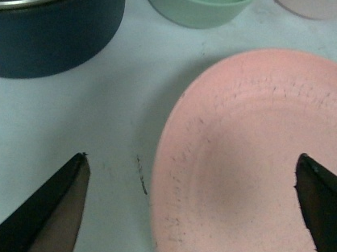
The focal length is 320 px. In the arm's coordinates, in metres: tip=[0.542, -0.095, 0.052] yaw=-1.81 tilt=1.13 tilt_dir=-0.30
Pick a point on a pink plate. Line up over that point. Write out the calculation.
Pink plate: at (262, 131)
Where the gripper would land: (137, 230)
Offset right in the picture ≈ 0.091 m
Offset up in the picture ≈ 0.072 m
Picture right, in the arm's axes = (cos(yaw), sin(yaw)) = (cos(-1.81), sin(-1.81)) = (-0.237, -0.972)
Picture up, in the arm's axes = (-sin(yaw), cos(yaw)) = (0.972, -0.237)
Move = offset right · picture right + offset up · picture up = 0.091 · (-0.237, -0.972) + 0.072 · (0.972, -0.237) = (0.048, -0.106) m
New position = tip + move = (0.542, -0.095) + (0.048, -0.106) = (0.590, -0.201) m
Distance to move = √(0.048² + (-0.106)²) = 0.116 m
Lined up already (within 0.02 m)? 0.116 ≥ 0.02, so no
